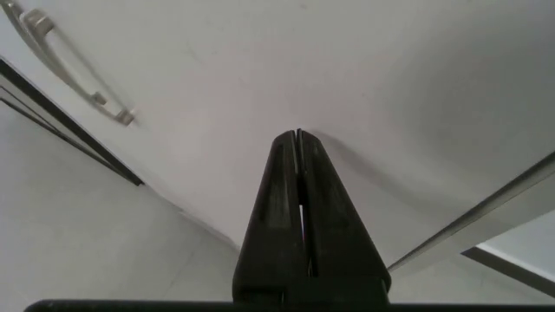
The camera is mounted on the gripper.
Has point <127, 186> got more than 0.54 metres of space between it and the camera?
yes
